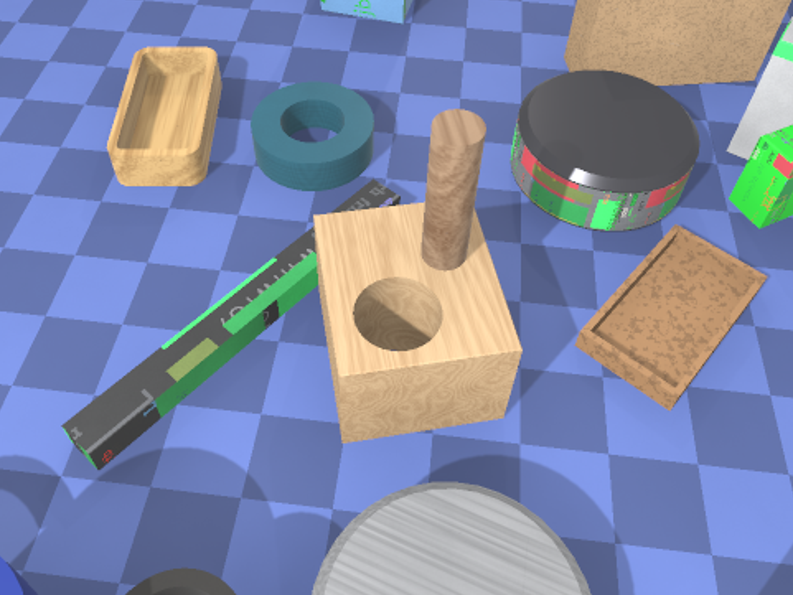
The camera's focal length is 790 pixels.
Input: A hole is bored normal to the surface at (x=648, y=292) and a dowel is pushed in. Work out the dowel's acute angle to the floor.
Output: 90°
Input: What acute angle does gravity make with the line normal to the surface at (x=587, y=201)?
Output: 90°
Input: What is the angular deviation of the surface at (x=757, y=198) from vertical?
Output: 0°
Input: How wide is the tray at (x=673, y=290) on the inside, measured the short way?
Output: 39 millimeters
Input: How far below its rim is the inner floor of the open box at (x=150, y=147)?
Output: 16 millimeters
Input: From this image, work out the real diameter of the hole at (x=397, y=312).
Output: 32 millimeters
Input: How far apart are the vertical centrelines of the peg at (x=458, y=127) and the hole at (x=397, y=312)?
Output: 33 millimeters
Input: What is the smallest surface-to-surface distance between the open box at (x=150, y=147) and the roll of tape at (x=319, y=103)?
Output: 22 millimeters
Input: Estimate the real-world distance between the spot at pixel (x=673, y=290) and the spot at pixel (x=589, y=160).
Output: 68 millimeters
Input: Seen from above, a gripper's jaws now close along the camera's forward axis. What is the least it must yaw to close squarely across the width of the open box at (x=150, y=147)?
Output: 88°
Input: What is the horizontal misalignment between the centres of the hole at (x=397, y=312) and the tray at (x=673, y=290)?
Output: 124 millimeters
